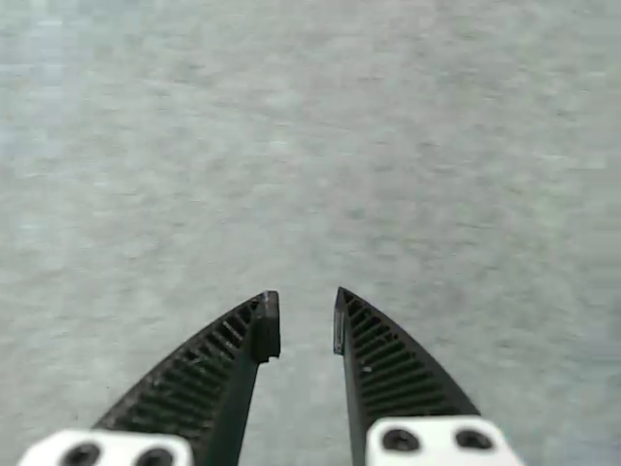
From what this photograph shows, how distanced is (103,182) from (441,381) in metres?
0.232

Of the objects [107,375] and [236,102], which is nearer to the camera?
[107,375]

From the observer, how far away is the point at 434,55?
0.981 ft

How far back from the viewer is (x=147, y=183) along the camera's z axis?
10.42 inches

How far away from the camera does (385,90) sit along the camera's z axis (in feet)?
0.954

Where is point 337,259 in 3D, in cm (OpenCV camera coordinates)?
(2.2, 1.8, 26.5)

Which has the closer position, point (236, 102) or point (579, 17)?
point (236, 102)

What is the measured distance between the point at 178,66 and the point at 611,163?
29.0cm

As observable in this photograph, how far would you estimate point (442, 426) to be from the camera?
76 mm

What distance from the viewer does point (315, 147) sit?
27.8 cm

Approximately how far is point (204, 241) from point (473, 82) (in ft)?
0.675

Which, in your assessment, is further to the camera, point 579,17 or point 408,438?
point 579,17

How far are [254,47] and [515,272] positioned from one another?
8.58 inches

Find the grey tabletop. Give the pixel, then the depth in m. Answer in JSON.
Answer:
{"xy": [310, 116], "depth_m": 0.282}

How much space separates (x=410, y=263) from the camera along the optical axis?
0.879ft

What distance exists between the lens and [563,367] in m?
0.262

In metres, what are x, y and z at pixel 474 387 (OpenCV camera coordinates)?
(0.101, 0.092, 0.256)

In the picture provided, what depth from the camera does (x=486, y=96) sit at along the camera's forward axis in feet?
0.971
